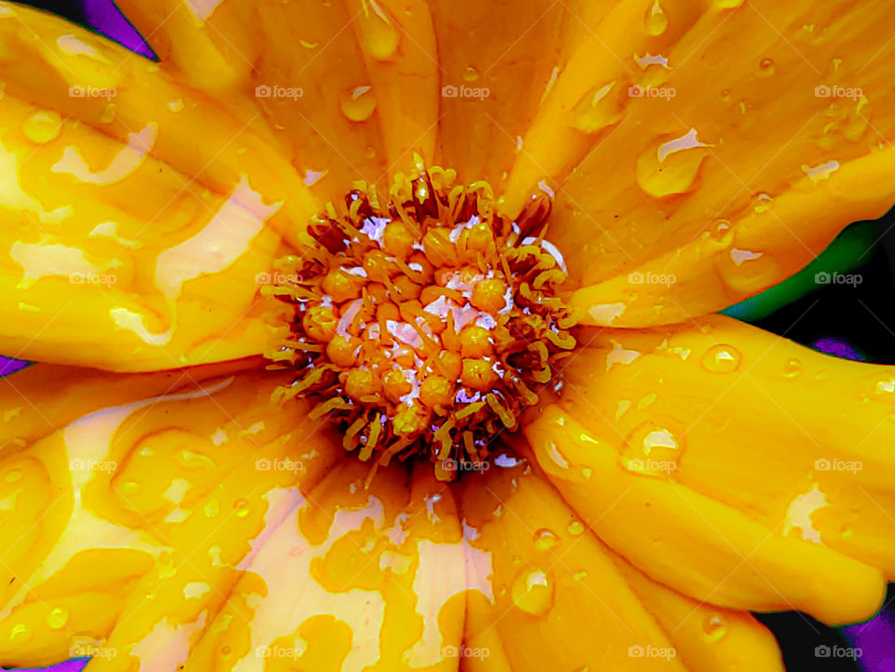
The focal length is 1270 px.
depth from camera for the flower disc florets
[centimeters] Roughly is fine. Maybe 5 cm.
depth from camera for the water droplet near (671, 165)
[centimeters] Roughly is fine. Maybe 5 cm.
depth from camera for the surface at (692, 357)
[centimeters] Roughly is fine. Maybe 5 cm.
